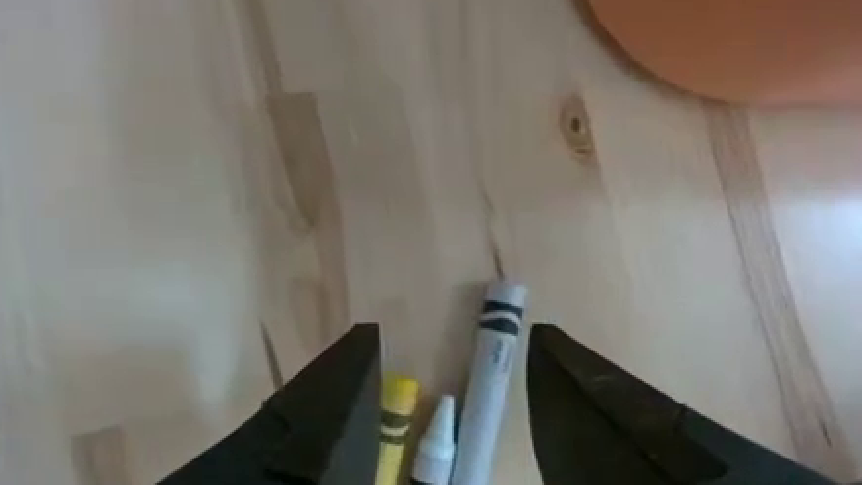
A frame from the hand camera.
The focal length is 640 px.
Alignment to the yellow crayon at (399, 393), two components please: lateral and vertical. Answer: Left: 1.2 cm, down: 2.0 cm.
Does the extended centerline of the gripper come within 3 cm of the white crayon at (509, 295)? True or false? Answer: True.
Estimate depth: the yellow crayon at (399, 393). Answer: Roughly 13.7 cm.
